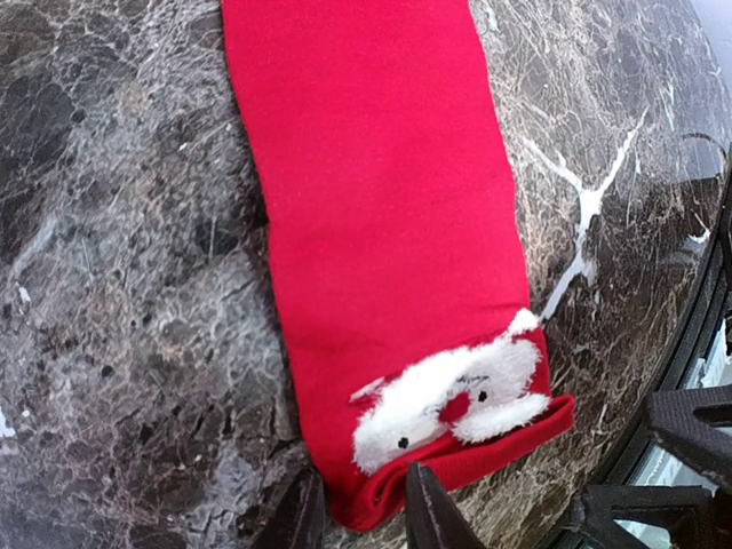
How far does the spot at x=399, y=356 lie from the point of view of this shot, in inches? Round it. It's 4 in away.
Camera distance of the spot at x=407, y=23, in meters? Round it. 0.10 m or so.
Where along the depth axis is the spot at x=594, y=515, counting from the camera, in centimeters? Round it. Looks like 9 cm.
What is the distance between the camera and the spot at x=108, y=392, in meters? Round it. The spot at x=108, y=392 sits about 0.08 m away.
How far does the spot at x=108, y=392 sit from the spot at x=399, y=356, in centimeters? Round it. 7 cm or so.
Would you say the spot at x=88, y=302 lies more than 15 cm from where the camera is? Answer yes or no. no
